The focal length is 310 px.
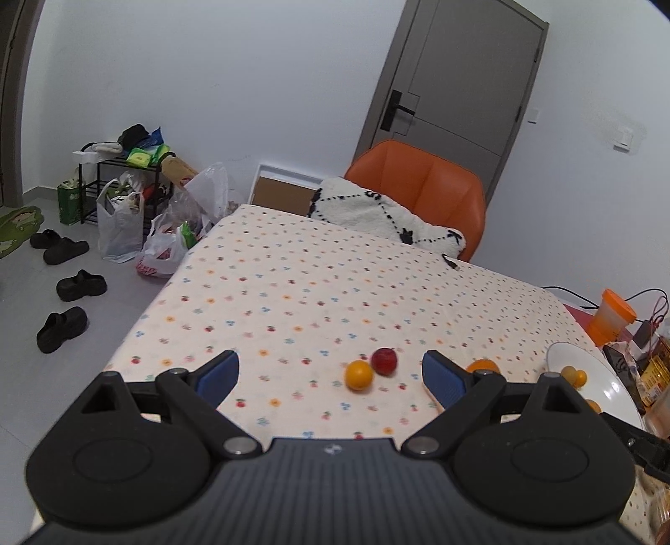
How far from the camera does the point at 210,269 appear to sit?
33.2 cm

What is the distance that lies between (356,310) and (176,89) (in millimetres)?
1778

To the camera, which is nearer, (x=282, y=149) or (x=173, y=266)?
(x=173, y=266)

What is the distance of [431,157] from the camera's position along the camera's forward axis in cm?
99.0

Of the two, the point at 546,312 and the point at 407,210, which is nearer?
the point at 546,312

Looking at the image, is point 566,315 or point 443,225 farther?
point 443,225

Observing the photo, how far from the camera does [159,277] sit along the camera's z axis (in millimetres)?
1386

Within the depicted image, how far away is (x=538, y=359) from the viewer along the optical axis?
366 millimetres

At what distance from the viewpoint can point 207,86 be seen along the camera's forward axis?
4.555 ft

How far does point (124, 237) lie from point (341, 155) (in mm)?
1258

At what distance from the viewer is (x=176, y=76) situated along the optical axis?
133.0cm

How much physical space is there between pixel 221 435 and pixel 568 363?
46.4 centimetres

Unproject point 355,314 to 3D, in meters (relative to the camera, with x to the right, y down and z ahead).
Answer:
(0.025, 0.038, 0.345)

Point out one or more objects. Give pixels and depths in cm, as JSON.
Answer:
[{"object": "tabletop", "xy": [293, 285], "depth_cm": 35.5}, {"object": "white fluffy cushion", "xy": [377, 214], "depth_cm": 89.3}, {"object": "grey door", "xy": [465, 71], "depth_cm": 135.0}, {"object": "cluttered black rack", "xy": [126, 168], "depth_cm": 145.4}, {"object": "orange chair", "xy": [423, 185], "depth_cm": 98.7}]

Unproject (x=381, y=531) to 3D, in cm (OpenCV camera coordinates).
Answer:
(0.8, 4.0, 3.7)

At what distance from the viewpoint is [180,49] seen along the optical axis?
4.088 ft

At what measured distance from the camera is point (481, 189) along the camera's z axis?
91.2cm

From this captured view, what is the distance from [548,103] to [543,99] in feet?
0.21
